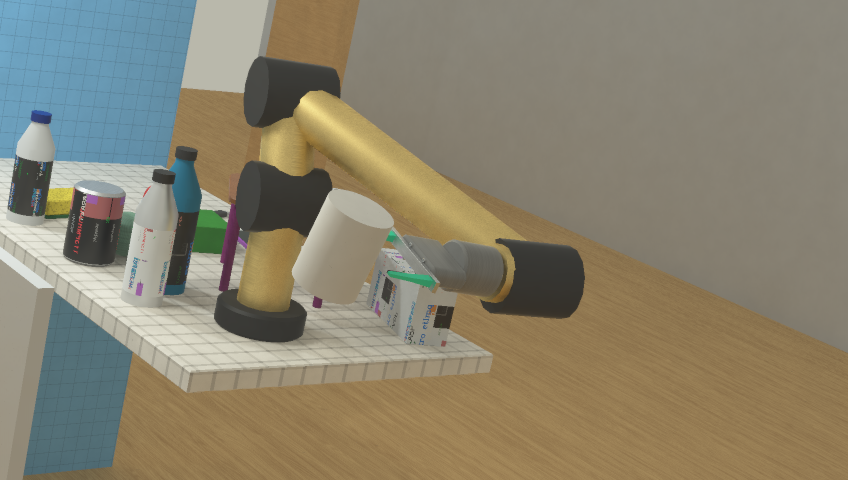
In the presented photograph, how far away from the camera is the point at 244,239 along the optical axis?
2.470m

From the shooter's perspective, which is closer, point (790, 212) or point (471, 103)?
point (790, 212)

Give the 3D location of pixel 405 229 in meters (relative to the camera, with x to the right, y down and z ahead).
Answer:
(-0.067, -0.038, 5.530)

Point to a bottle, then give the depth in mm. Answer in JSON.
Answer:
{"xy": [32, 172], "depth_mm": 2287}

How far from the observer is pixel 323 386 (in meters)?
3.750

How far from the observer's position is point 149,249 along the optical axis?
203.4 centimetres

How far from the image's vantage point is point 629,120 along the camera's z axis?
232.40 inches

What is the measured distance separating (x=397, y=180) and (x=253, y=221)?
0.199m

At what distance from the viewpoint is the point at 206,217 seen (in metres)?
2.416

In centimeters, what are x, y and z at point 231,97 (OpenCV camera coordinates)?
(-93.2, -69.0, 737.8)

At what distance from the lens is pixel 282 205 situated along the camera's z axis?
1988 millimetres

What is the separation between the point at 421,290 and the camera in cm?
213.4

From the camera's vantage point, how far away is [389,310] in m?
2.216

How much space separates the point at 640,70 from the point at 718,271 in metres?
0.850

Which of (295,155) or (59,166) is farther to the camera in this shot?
(59,166)

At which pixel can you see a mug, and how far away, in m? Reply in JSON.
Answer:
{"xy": [342, 247], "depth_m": 1.703}

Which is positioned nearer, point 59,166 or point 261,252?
point 261,252

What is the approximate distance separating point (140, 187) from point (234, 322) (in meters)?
0.737

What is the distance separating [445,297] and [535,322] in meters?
2.591
